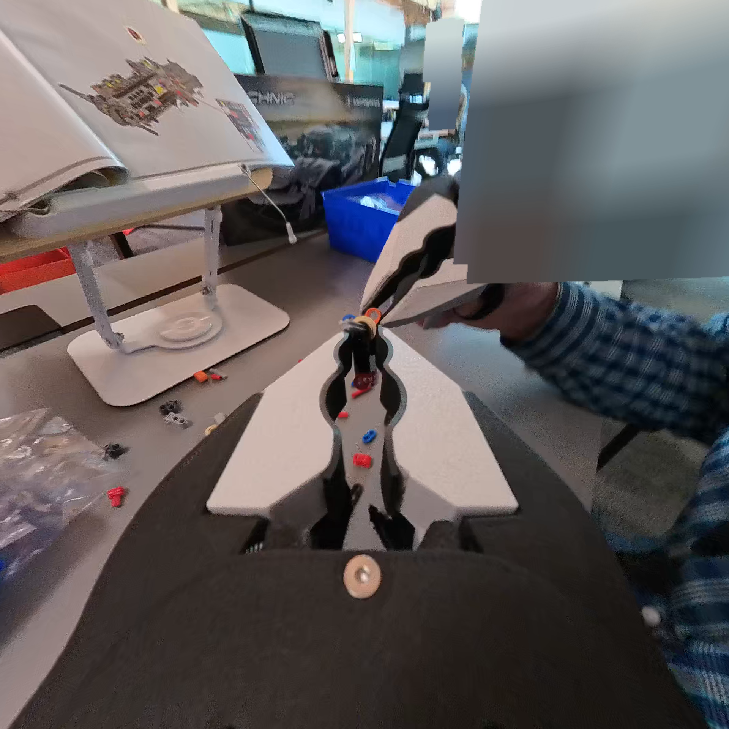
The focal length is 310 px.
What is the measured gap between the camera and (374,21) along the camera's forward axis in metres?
4.79

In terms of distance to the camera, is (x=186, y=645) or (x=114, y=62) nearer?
(x=186, y=645)

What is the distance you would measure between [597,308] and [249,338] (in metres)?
0.37

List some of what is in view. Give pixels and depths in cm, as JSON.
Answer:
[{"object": "black axle", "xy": [361, 357], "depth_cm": 13.5}]

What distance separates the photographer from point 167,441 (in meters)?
0.28

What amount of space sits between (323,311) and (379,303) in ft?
0.99

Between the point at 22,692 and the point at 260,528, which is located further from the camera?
the point at 22,692

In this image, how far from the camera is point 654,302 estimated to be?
2075 mm

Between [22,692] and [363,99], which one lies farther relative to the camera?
[363,99]

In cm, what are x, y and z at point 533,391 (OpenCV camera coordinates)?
(19.0, 3.1, 34.4)

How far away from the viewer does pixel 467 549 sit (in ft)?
0.20

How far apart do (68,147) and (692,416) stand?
0.55m

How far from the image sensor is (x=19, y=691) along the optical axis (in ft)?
0.53

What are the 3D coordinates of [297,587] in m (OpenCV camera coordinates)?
(-0.010, 0.035, 0.048)

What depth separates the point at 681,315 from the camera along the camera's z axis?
29.0cm

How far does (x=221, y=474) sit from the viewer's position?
0.229ft

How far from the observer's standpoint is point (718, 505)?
0.20 meters

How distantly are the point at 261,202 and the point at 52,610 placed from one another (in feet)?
2.08
